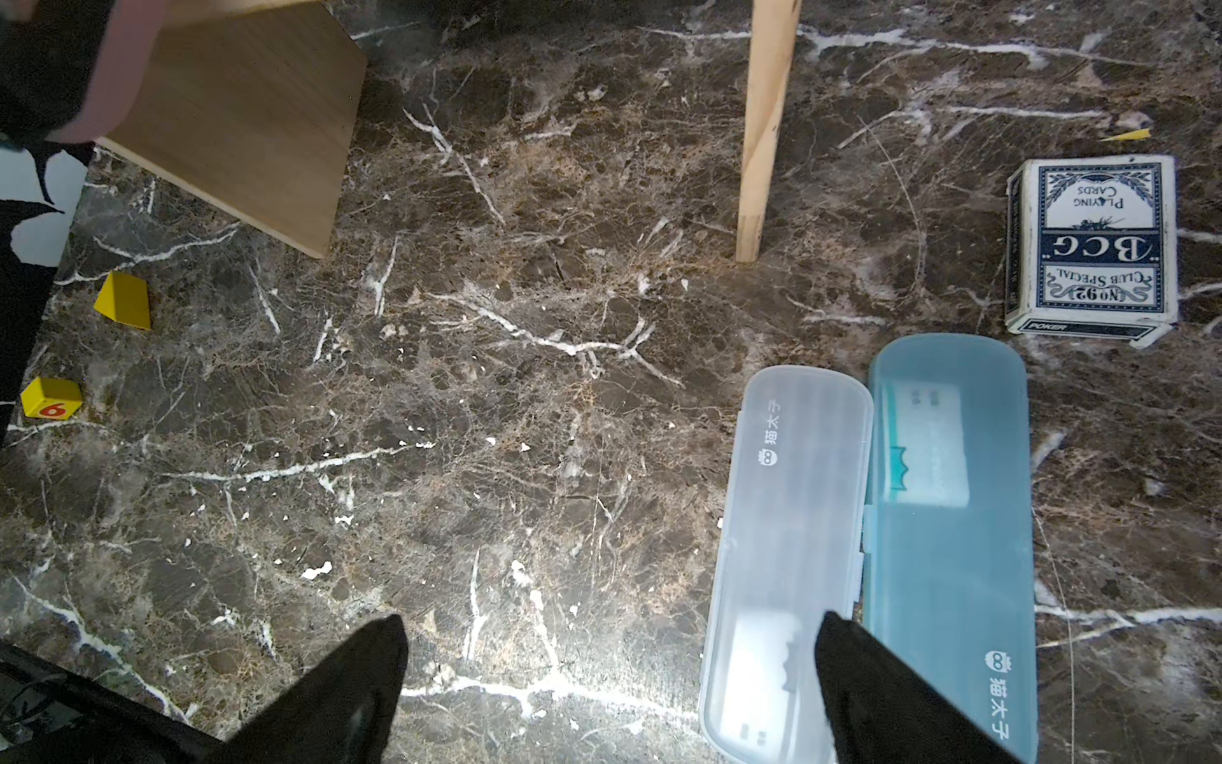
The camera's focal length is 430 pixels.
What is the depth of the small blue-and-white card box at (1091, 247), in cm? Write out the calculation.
Physical size: about 9.5 cm
Endpoints: (1091, 158), (1091, 336)
Size in the image = 336 - 158 = 178 px
Depth = focal length * physical size / size in the image = 430 * 9.5 / 178 = 22.9 cm
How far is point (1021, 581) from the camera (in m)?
0.224
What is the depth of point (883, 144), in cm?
29.2
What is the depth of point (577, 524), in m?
0.304
